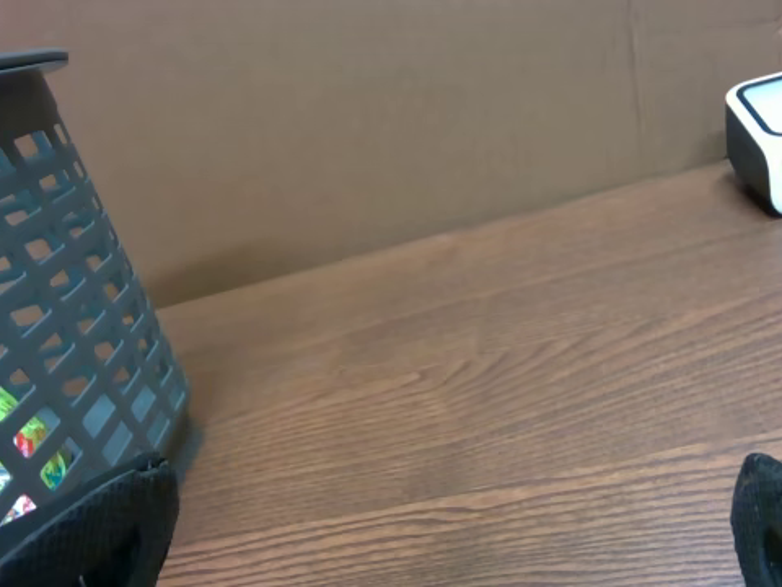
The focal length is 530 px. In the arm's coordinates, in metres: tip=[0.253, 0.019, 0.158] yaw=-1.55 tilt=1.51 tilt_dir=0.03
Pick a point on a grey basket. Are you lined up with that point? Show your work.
Grey basket: pixel (43, 328)
Spot straight below the gripper: below the image
Offset right in the image ≈ -0.222 m
Offset up in the image ≈ 0.163 m
Image right, in the arm's axes = (cos(yaw), sin(yaw)) = (cos(-1.55), sin(-1.55)) = (0.021, -1.000)
Image up, in the arm's axes = (-sin(yaw), cos(yaw)) = (1.000, 0.021)
Move = offset right × image right + offset up × image up = -0.222 × (0.021, -1.000) + 0.163 × (1.000, 0.021) = (0.158, 0.225) m
Target = tip + move = (0.253, 0.019) + (0.158, 0.225) = (0.411, 0.244) m
Length of the move = √(0.158² + 0.225²) = 0.275 m
Lined up (within 0.02 m)? 0.275 ≥ 0.02, so no
